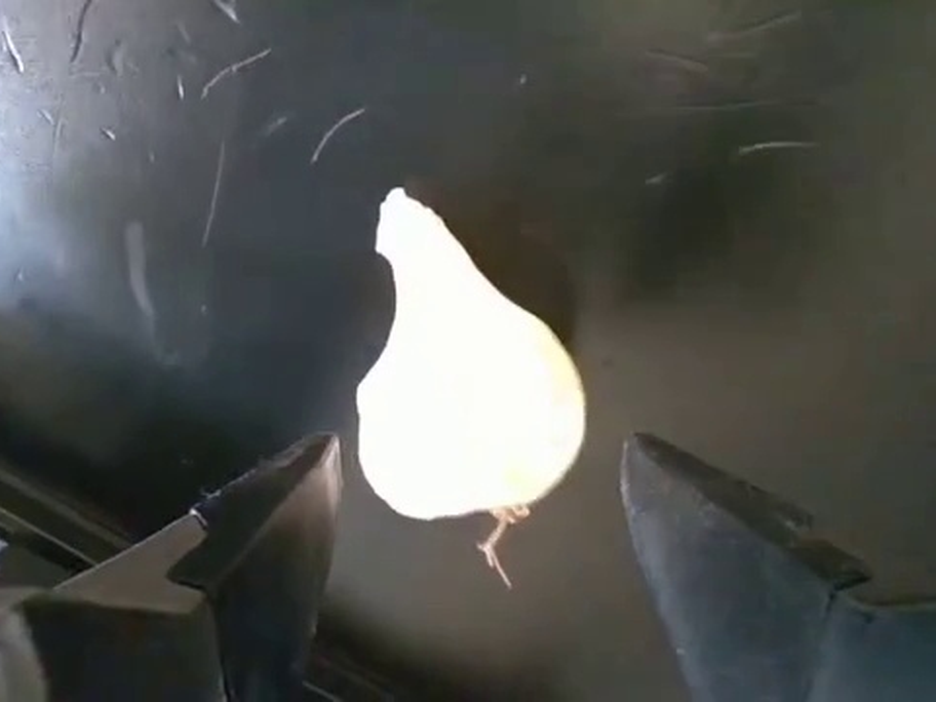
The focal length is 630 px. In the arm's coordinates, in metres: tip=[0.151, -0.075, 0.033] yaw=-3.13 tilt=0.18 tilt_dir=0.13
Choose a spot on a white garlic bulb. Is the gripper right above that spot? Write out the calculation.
White garlic bulb: at (467, 381)
Spot straight below the gripper: (490, 460)
Offset right in the image ≈ -0.006 m
Offset up in the image ≈ 0.011 m
Image right, in the arm's axes = (cos(yaw), sin(yaw)) = (cos(-3.13), sin(-3.13)) = (-1.000, -0.012)
Image up, in the arm's axes = (-sin(yaw), cos(yaw)) = (0.012, -1.000)
Move = offset right * image right + offset up * image up = -0.006 * (-1.000, -0.012) + 0.011 * (0.012, -1.000) = (0.006, -0.011) m
Target = tip + move = (0.151, -0.075) + (0.006, -0.011) = (0.157, -0.086) m
Distance to move = sqrt(0.006^2 + (-0.011)^2) = 0.013 m
Lined up (within 0.02 m)? 0.013 < 0.02, so yes
